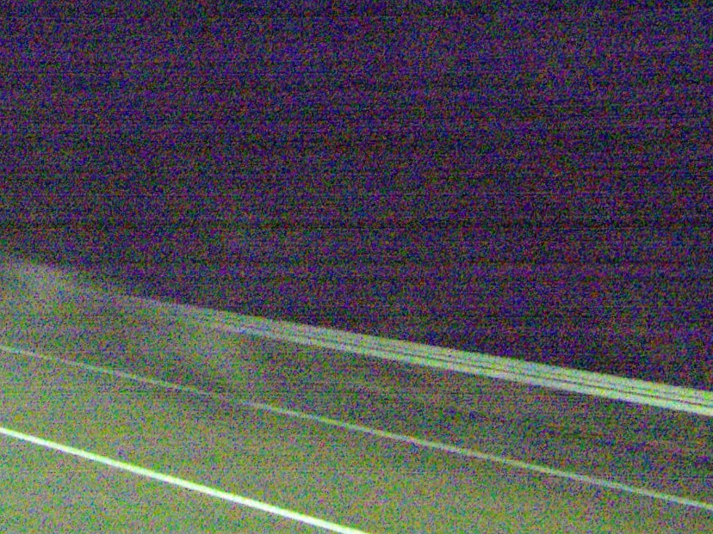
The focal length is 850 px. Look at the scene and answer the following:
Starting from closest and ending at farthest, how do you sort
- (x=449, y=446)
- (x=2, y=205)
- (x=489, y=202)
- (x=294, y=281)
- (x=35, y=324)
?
(x=449, y=446) < (x=35, y=324) < (x=489, y=202) < (x=294, y=281) < (x=2, y=205)

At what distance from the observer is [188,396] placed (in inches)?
394

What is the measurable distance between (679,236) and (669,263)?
65 centimetres

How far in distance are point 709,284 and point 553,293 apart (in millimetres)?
2907

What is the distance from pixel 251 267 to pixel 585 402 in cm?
887

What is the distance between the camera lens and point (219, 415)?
8751mm

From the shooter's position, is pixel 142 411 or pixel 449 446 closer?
pixel 142 411

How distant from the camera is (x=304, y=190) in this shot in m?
19.1

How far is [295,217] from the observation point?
1954 cm

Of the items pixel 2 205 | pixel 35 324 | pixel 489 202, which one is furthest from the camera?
pixel 2 205

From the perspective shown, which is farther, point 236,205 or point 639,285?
point 236,205

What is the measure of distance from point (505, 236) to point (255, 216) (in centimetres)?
594

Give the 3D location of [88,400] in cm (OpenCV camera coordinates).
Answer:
(-268, 130, 824)

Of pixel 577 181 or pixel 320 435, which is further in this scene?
pixel 577 181

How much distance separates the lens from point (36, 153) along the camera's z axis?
75.2ft

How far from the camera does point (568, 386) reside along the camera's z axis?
12.6 metres

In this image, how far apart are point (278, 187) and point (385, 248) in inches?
107

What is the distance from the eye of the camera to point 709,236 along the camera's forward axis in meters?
17.6

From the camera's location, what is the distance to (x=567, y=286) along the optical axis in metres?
19.0

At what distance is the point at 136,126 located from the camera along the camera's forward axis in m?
24.7

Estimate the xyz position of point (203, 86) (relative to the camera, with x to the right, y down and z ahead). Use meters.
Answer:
(-3.72, -4.28, 20.51)

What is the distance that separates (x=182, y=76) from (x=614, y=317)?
11.3 m

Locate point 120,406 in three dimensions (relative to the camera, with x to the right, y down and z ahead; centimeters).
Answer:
(-240, 138, 842)
